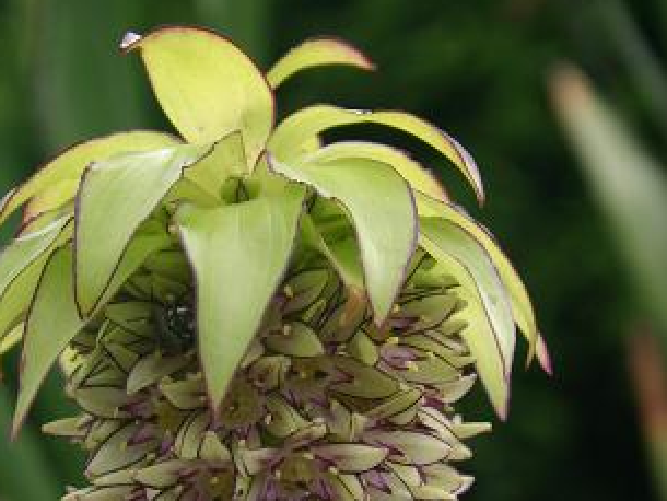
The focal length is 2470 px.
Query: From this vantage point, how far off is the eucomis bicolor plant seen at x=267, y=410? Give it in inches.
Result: around 18.9 inches
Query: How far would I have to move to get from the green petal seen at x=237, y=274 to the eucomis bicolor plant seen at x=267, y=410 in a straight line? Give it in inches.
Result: around 2.0 inches
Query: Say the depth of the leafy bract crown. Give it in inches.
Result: around 17.6 inches
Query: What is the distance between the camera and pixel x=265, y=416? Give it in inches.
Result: around 18.9 inches
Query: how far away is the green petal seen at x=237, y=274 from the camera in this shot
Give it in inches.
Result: around 17.0 inches
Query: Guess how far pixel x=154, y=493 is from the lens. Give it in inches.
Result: around 19.1 inches
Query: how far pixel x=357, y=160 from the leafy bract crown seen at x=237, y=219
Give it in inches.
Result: around 1.2 inches
